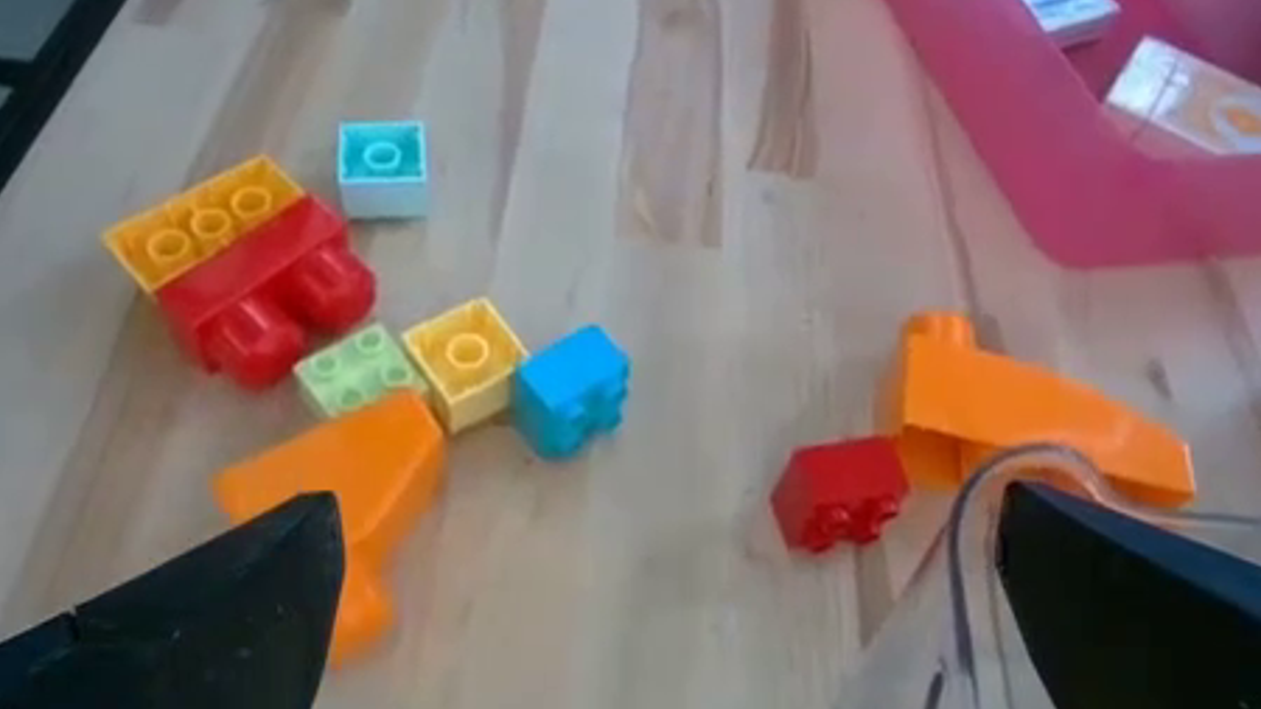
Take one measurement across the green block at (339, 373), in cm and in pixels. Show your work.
Actual size ≈ 3.3 cm
Edge pixels: (300, 383), (404, 358)
Apparent size = √((404 − 300)² + (383 − 358)²) = 107 px
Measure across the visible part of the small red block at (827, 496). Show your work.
Actual size ≈ 4.1 cm
Edge pixels: (775, 508), (906, 479)
Apparent size = √((906 − 775)² + (508 − 479)²) = 134 px
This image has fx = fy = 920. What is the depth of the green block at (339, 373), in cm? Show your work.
Depth = focal length × actual size / apparent size = 920 × 3.3 / 107 = 28.4 cm
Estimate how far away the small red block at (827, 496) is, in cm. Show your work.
Depth = focal length × actual size / apparent size = 920 × 4.1 / 134 = 28.1 cm
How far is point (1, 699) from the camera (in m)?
0.061
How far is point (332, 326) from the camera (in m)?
0.310
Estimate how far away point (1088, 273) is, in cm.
37.8
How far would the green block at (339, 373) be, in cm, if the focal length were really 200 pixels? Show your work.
Depth = focal length × actual size / apparent size = 200 × 3.3 / 107 = 6.2 cm
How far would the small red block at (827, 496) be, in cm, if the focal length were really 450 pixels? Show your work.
Depth = focal length × actual size / apparent size = 450 × 4.1 / 134 = 13.8 cm
